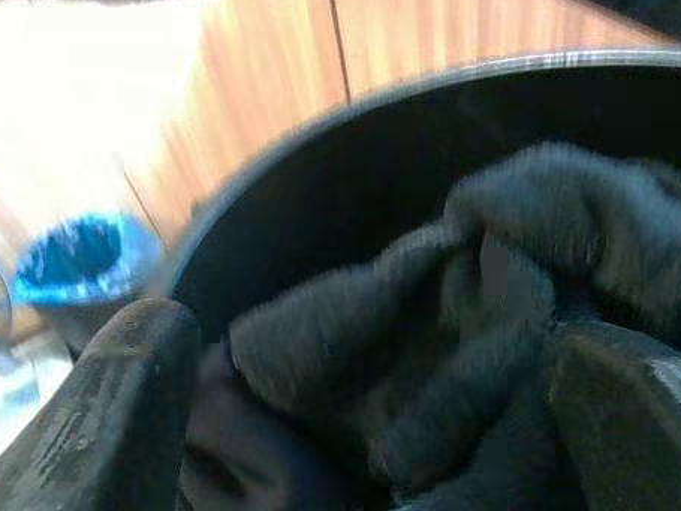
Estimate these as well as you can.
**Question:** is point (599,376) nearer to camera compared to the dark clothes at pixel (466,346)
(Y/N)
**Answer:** Y.

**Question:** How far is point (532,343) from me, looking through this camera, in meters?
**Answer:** 0.107 m.

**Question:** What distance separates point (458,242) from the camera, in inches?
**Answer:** 5.2 in.

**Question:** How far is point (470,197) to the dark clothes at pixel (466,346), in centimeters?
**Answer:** 3.3 cm.

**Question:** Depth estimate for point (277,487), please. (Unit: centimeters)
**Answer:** 13.2 cm.

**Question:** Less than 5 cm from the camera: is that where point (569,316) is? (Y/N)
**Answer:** N.

